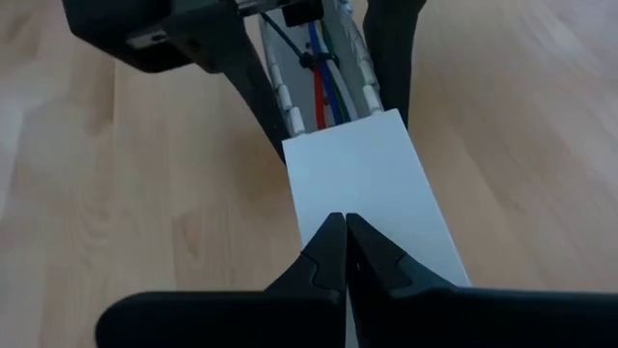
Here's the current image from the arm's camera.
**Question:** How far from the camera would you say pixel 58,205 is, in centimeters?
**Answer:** 20.2

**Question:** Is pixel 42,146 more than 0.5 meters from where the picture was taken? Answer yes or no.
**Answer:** no

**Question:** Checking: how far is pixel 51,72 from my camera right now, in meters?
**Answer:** 0.269

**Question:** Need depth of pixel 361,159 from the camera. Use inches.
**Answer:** 4.5

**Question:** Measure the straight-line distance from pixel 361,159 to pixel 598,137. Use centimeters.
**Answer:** 10.1

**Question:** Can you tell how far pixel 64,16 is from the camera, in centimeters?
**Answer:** 30.3

